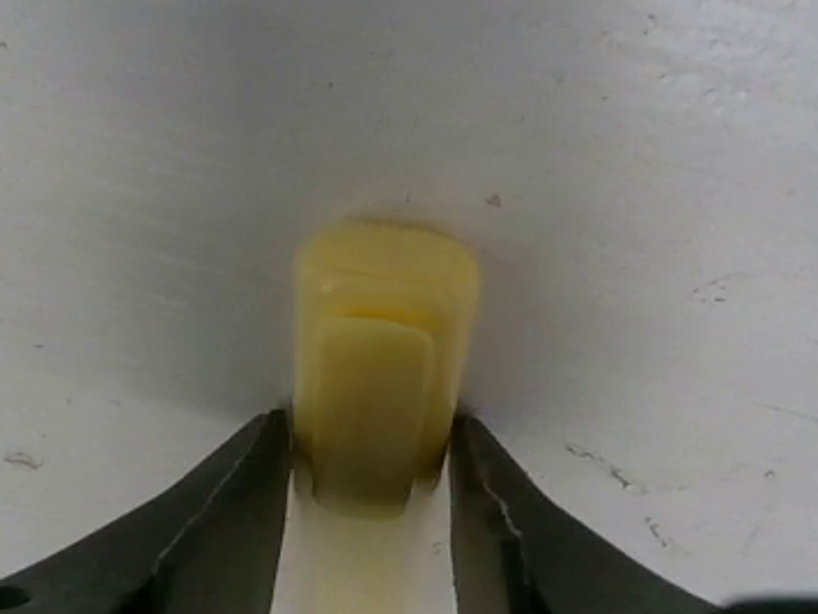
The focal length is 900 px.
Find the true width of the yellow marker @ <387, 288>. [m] 0.023 m
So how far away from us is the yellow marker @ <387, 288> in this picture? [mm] 117 mm
